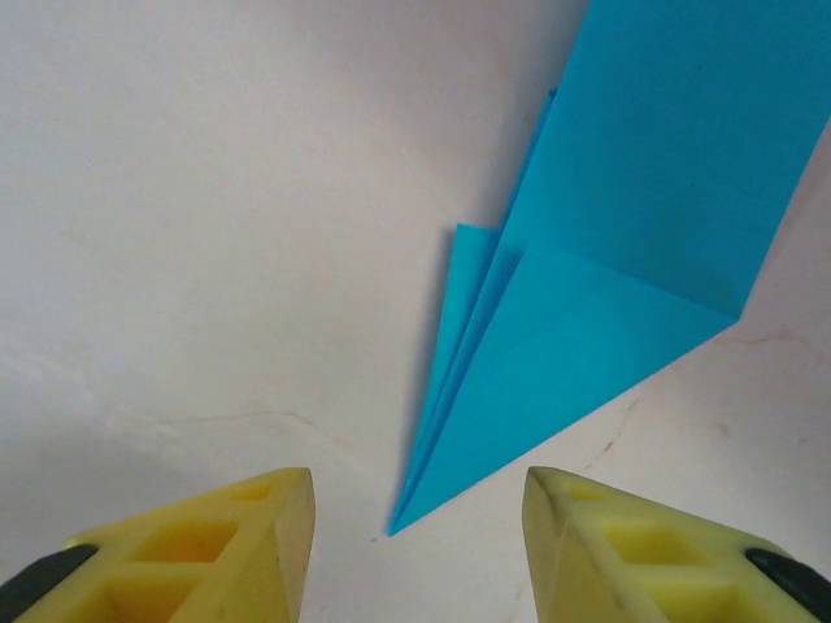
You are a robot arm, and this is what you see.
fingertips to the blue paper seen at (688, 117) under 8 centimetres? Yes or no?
No
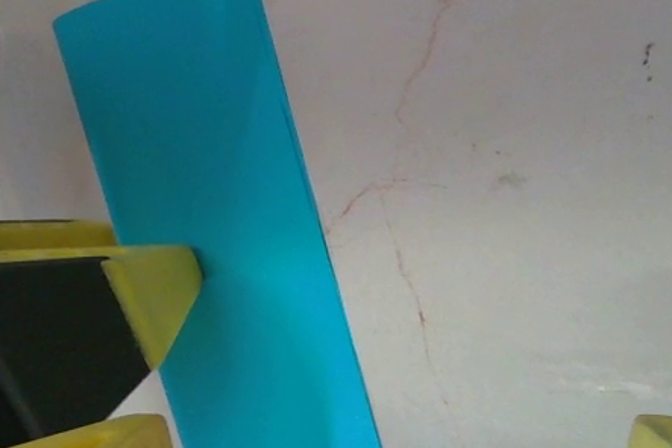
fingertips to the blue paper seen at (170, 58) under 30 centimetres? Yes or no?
Yes
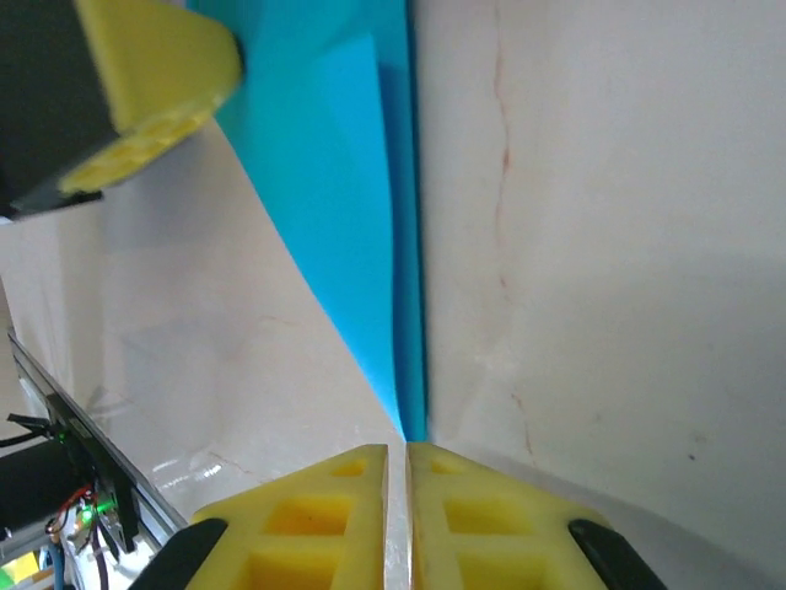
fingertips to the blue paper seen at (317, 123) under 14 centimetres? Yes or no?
Yes
